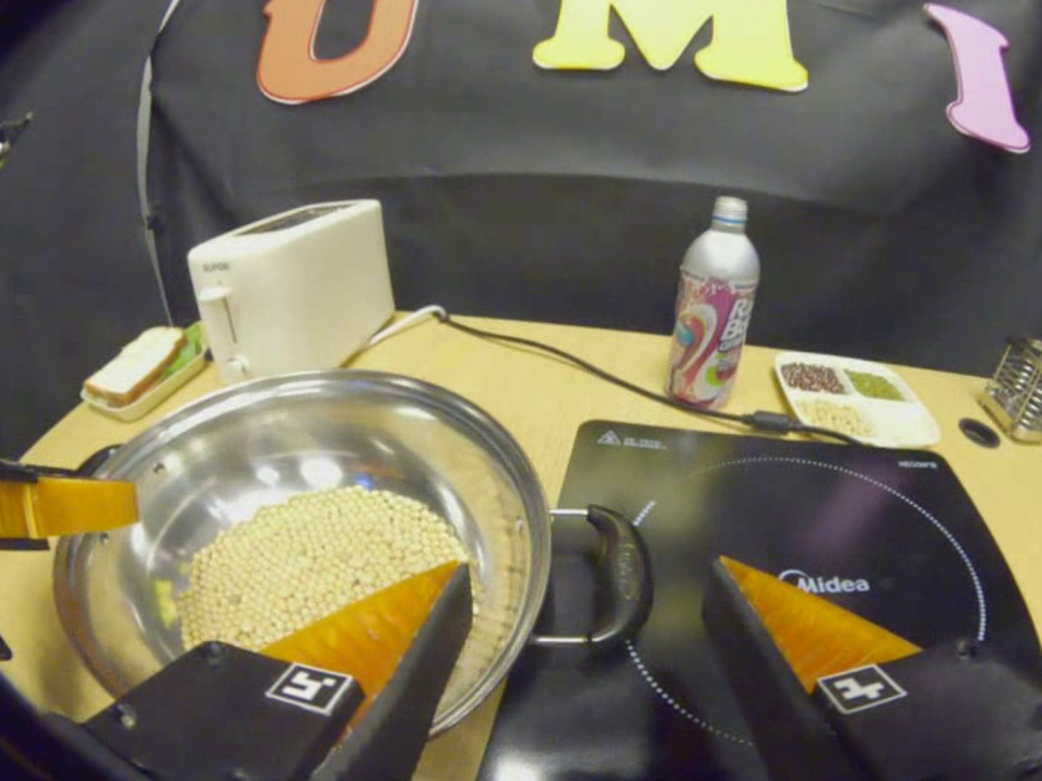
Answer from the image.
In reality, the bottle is 6.3 centimetres wide.
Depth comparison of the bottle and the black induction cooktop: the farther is the bottle.
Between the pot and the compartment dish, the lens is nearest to the pot.
